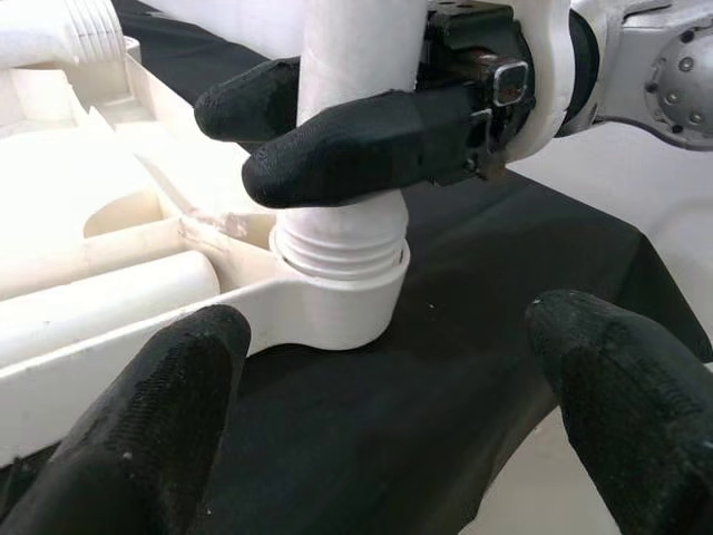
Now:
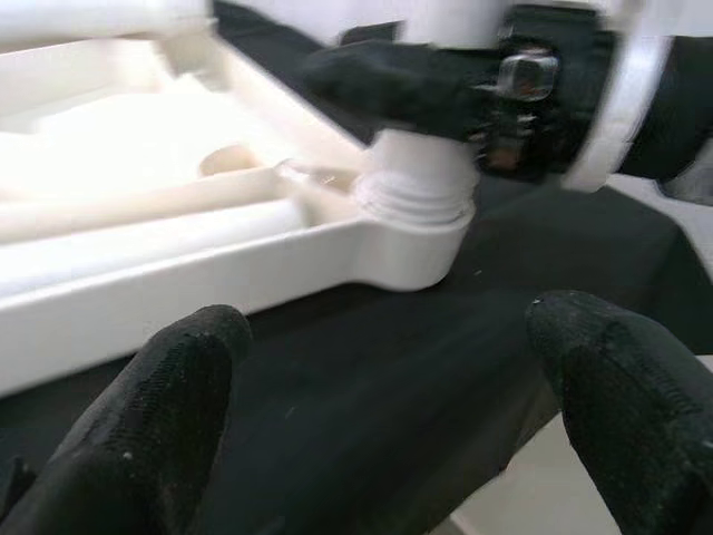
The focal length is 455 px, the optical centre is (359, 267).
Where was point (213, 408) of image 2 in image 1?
on the gripper
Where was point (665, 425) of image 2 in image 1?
on the gripper
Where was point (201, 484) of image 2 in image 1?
on the gripper
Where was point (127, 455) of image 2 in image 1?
on the gripper
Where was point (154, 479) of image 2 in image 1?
on the gripper
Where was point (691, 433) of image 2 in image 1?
on the gripper
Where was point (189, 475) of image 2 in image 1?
on the gripper
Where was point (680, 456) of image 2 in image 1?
on the gripper
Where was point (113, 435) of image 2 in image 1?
on the gripper
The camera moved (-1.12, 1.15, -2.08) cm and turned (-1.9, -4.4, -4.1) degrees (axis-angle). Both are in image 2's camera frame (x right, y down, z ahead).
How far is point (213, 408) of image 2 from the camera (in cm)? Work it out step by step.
In image 1: it moves with the camera, so can't triangulate
Depth by eye ≈ 7.5 cm
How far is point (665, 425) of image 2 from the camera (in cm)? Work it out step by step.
In image 1: it moves with the camera, so can't triangulate
Depth by eye ≈ 6.1 cm
